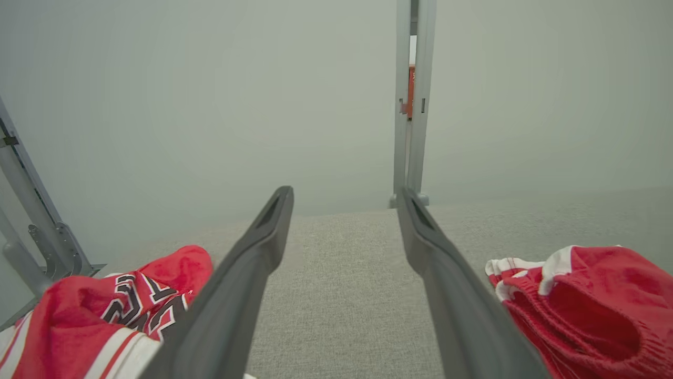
Input: Which is the more faraway one, the shorts at (589,295) or the spot at pixel (315,20)?
Output: the spot at pixel (315,20)
Input: How far into the scene is the spot at pixel (455,100), counting from the camera?
Output: about 618 millimeters
Input: Estimate depth: the grey post at (420,126).
Output: about 643 millimeters
Input: From the camera, how far is the spot at pixel (265,54)?
Output: about 571 millimeters
Input: Ranking the spot at pixel (185,135) and the spot at pixel (225,28) by distance from the camera, which comes out farther?
Output: the spot at pixel (185,135)
Input: What's the camera's distance to the spot at pixel (56,275)?
Output: about 732 millimeters
Input: camera to the spot at pixel (126,221) distance pls
Output: about 726 millimeters
